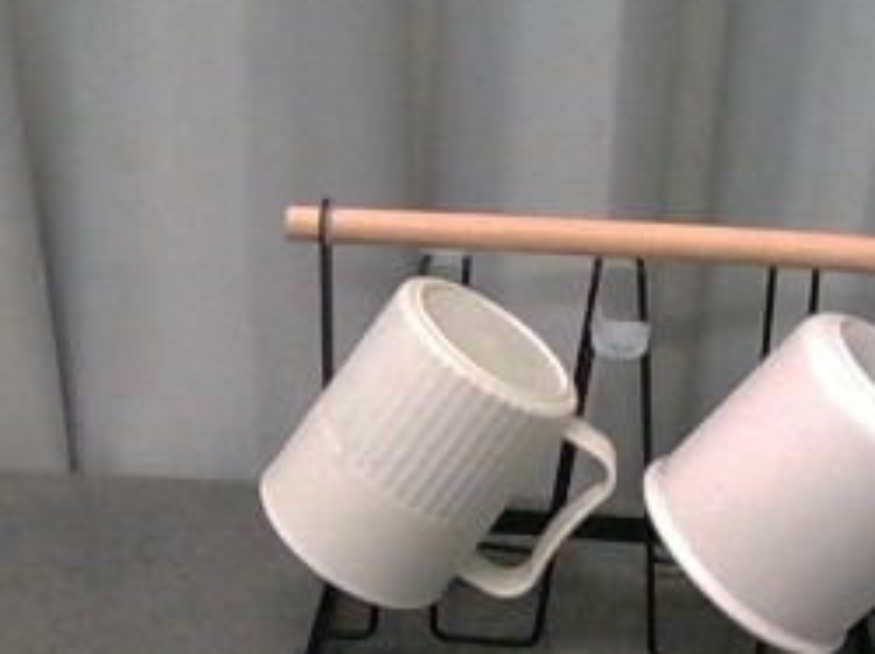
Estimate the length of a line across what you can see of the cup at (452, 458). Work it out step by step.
Physical span ≈ 11.2 cm
Edges: (353, 592), (542, 340)
Span in pixels = sqrt((542 - 353)^2 + (592 - 340)^2) = 315 px
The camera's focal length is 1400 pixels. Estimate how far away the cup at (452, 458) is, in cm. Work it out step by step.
Depth = focal length * physical span / span in pixels = 1400 * 11.2 / 315 = 49.8 cm
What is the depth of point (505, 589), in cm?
52.0
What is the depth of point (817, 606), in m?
0.48
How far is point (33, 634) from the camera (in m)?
0.59
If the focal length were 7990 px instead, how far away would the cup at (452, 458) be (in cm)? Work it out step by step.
Depth = focal length * physical span / span in pixels = 7990 * 11.2 / 315 = 284.1 cm
